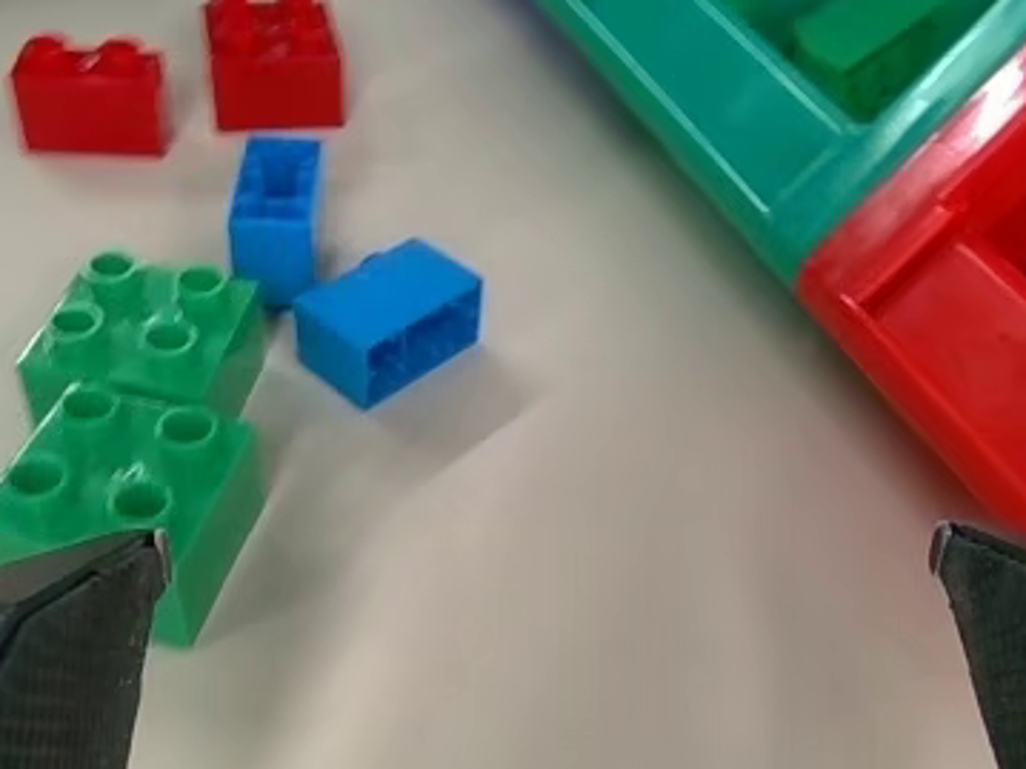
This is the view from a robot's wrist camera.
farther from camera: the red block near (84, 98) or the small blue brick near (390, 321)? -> The red block
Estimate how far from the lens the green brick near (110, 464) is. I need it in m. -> 0.173 meters
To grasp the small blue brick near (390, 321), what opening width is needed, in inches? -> 0.9 inches
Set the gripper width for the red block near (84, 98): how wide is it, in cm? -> 2.3 centimeters
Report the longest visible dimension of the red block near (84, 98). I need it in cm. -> 3.3 centimeters
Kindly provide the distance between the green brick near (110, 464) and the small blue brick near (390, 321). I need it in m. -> 0.063 meters
